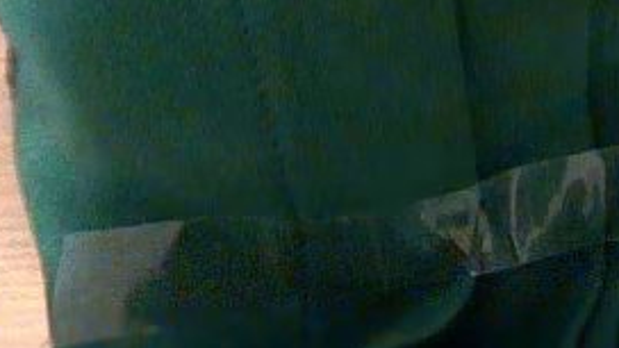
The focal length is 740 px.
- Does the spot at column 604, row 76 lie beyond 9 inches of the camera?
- No
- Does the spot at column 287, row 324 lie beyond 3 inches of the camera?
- Yes
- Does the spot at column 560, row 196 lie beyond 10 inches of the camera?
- No
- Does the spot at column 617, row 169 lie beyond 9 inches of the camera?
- No
